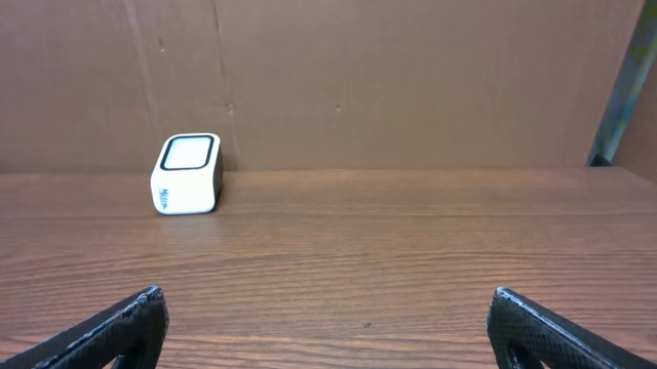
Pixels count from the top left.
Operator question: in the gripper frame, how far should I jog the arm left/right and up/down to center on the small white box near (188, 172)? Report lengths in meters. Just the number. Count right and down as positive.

-0.203, 0.116

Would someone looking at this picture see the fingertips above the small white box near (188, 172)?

no

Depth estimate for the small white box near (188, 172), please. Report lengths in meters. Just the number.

0.486

